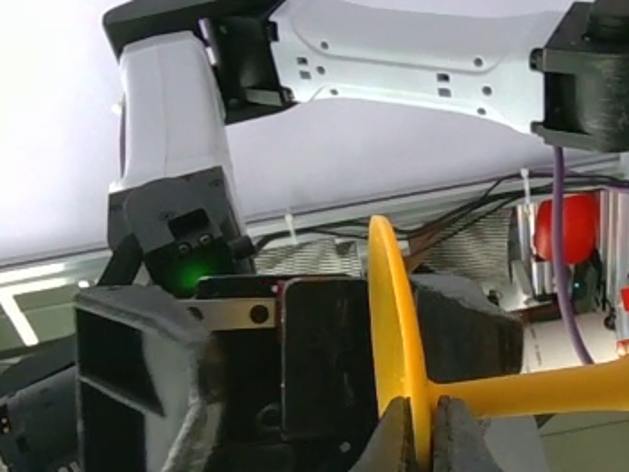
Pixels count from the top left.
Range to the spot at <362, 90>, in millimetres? About 524 mm.
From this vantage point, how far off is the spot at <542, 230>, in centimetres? Estimated at 97.9 cm.
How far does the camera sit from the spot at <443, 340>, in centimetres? 19.3 cm, roughly.
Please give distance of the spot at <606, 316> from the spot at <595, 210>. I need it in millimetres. Approximately 145 mm.
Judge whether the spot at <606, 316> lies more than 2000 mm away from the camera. No.
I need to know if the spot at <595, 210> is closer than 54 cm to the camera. No.
